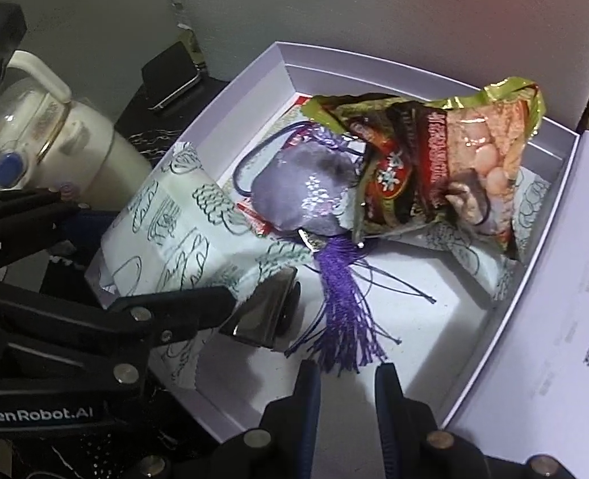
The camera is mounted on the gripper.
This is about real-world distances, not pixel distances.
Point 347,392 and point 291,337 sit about 5 centimeters from each other.
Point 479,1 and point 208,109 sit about 19 centimeters from each other.
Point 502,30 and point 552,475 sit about 18 centimeters from each other.
